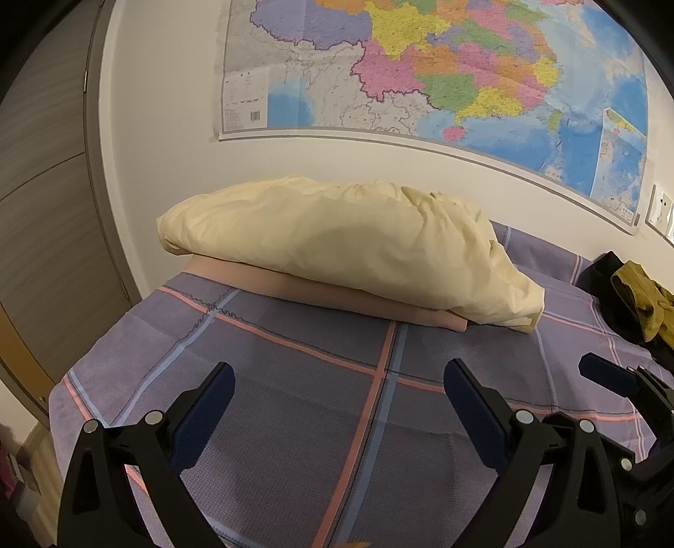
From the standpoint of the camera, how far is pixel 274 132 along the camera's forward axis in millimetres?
462

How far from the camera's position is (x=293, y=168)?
19.48 inches

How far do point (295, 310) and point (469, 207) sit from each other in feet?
1.09

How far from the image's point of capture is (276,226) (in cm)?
25.8

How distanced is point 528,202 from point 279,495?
0.51m

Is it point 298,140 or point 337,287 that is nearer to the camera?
point 337,287

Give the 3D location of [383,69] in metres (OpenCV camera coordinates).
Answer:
(0.074, -0.362, 0.324)

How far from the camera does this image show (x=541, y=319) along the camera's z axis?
0.821 ft

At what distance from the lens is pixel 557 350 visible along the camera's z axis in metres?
0.21

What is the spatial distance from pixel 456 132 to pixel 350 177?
21.5 cm

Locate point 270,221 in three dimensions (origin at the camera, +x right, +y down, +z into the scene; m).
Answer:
(-0.074, -0.066, 0.264)

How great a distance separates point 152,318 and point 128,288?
1050 millimetres

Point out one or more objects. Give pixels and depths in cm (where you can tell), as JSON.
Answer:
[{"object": "purple plaid bed", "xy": [295, 404], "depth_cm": 16.9}, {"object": "folded cream-yellow cloth", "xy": [337, 248], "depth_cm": 23.4}, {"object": "folded pink cloth", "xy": [320, 295], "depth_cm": 24.6}, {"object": "large wall map", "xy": [421, 71], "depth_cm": 30.6}, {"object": "wall socket", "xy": [661, 210]}]

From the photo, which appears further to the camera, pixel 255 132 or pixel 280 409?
pixel 255 132

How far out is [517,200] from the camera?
36.0 cm

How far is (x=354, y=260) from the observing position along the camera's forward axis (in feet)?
0.74

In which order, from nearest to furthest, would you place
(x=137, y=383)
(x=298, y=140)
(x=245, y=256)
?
(x=137, y=383)
(x=245, y=256)
(x=298, y=140)

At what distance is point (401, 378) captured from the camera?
0.629ft
